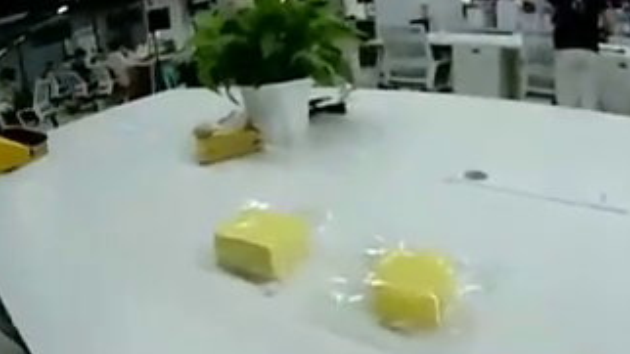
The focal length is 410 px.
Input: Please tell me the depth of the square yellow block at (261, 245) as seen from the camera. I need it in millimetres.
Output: 423 mm.
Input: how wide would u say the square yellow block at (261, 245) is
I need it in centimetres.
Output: 10.4 cm.
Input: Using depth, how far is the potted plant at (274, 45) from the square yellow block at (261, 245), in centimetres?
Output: 48.0 cm.
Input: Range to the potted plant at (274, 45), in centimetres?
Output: 76.2 cm.
